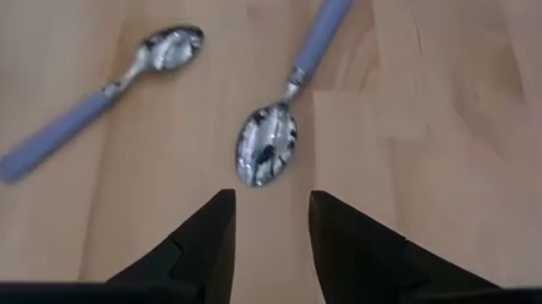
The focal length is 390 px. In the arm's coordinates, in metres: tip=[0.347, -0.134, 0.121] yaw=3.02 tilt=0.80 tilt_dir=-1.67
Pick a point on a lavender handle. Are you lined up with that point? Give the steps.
Lavender handle: at (322, 30)
Where the gripper would land, going straight down: (265, 274)
Gap right in the image ≈ 0.045 m
Gap up in the image ≈ 0.163 m
Image right, in the arm's axes = (cos(yaw), sin(yaw)) = (cos(3.02), sin(3.02)) = (-0.993, 0.121)
Image up, in the arm's axes = (-sin(yaw), cos(yaw)) = (-0.121, -0.993)
Move = gap right × image right + gap up × image up = 0.045 × (-0.993, 0.121) + 0.163 × (-0.121, -0.993) = (-0.064, -0.156) m
New position = tip + move = (0.347, -0.134) + (-0.064, -0.156) = (0.283, -0.290) m
Distance to move = √((-0.064)² + (-0.156)²) = 0.169 m
Lined up (within 0.02 m)? 0.169 ≥ 0.02, so no
